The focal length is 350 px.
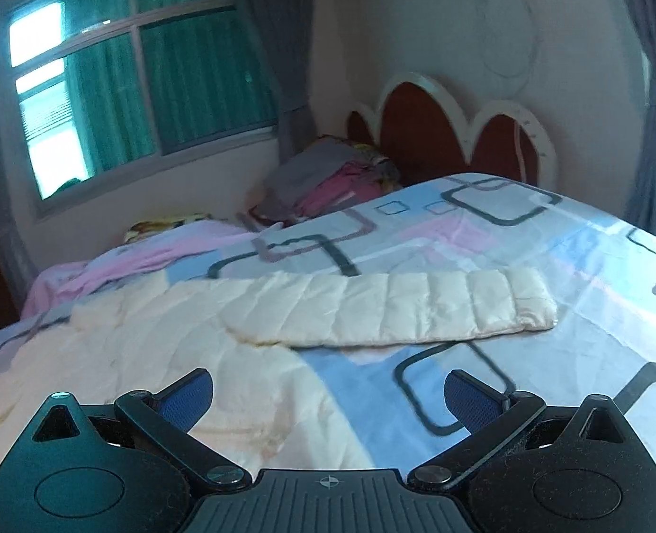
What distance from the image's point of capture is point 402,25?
1.375m

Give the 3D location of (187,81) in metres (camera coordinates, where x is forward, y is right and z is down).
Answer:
(1.737, -0.807, -1.082)

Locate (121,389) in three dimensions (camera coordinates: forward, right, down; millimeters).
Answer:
(375, -264, 152)

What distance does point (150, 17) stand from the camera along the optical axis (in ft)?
4.902

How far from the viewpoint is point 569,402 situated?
0.887ft

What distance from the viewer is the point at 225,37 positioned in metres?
1.733

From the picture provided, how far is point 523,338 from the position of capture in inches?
14.28

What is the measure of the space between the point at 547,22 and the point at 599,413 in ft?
4.049

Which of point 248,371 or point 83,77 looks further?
point 83,77

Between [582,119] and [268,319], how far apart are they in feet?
3.454

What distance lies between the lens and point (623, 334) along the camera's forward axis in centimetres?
32.2

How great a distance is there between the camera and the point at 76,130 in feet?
5.111

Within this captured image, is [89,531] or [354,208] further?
[354,208]

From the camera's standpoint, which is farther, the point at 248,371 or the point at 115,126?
the point at 115,126

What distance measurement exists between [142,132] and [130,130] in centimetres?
7.5

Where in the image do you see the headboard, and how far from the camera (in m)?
(429, 126), 1.416 m

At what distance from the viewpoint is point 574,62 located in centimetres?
74.3

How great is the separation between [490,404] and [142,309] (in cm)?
56.5
